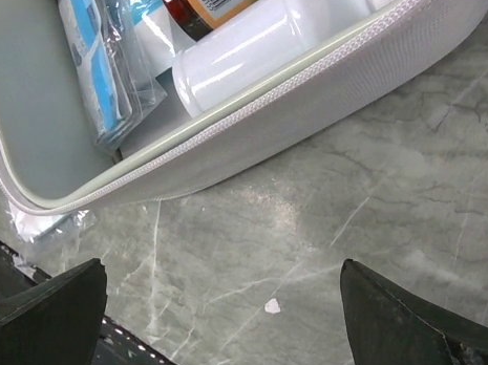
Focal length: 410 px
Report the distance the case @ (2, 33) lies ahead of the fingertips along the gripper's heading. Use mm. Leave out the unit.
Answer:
133
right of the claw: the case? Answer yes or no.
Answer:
No.
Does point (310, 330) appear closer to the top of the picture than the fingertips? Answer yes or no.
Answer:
No.
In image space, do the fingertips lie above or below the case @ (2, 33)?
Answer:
Below.
